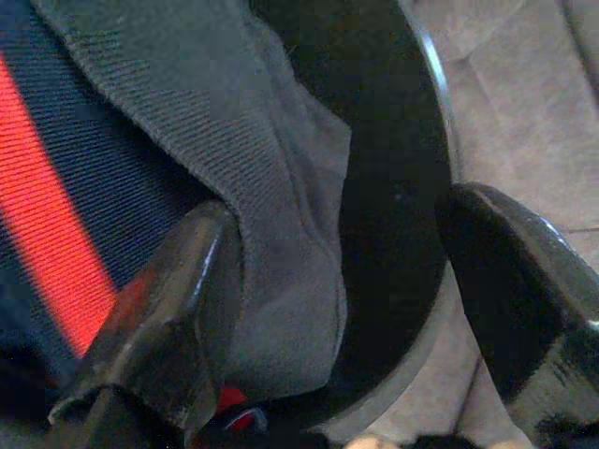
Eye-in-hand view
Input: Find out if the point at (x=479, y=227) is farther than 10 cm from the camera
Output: no
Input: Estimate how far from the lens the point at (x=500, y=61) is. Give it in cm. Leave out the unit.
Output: 72.3
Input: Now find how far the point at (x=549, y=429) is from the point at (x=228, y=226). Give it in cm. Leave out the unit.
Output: 6.8
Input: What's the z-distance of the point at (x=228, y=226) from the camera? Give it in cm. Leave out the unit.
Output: 7.8
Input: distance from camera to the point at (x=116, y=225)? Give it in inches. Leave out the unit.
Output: 3.7
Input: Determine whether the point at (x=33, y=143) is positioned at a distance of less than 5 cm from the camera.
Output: no
